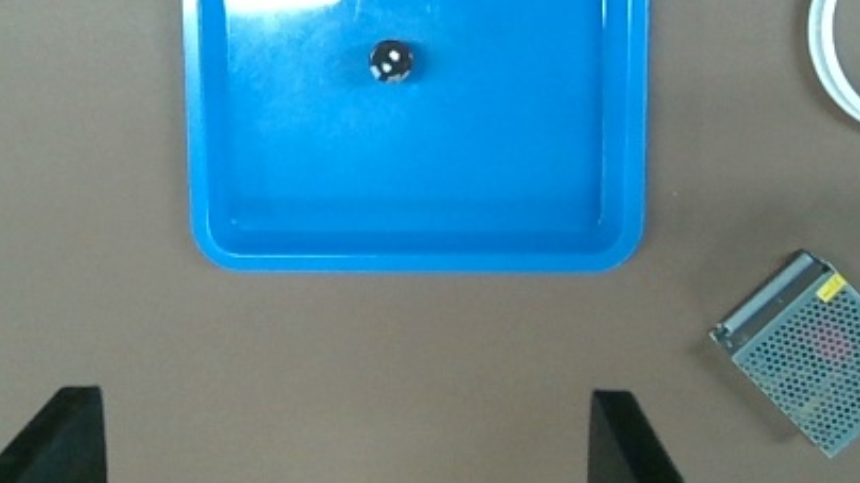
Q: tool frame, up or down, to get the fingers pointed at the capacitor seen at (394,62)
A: up
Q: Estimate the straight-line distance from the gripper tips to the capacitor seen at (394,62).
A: approx. 42.7 centimeters
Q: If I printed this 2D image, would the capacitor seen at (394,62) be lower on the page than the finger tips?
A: no
